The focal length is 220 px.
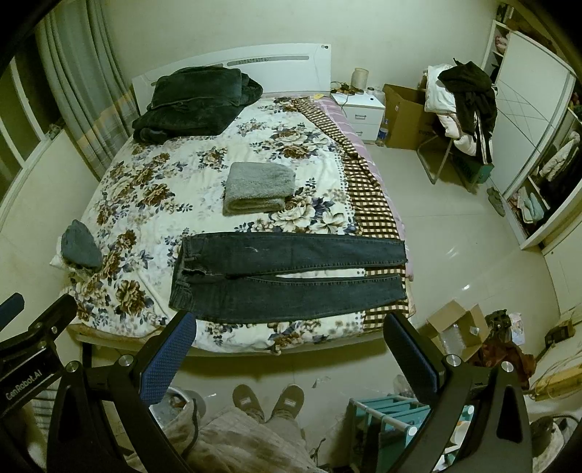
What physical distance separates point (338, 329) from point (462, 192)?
6.780 feet

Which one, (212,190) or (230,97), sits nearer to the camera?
(212,190)

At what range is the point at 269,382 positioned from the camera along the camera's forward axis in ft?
3.258

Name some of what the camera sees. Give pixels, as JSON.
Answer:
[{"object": "clothes-laden chair", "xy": [462, 105]}]

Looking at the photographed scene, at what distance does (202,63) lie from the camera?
1.330m

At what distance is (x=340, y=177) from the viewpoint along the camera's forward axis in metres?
1.011

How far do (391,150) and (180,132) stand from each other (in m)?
1.912

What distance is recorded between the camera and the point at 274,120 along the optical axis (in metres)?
1.324

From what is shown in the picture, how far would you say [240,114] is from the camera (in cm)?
139.6

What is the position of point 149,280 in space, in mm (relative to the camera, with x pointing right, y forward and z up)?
(-561, 766, -135)

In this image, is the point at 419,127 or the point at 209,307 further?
the point at 419,127

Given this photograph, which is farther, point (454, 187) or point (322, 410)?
point (454, 187)

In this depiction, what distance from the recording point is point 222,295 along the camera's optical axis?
759 millimetres

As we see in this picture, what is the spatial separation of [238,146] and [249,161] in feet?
0.566

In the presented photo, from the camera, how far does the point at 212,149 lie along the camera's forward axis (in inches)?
45.73

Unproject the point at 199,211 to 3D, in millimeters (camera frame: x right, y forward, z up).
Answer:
(-398, 932, 157)

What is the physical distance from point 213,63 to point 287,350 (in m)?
2.127

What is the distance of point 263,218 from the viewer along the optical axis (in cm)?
90.7
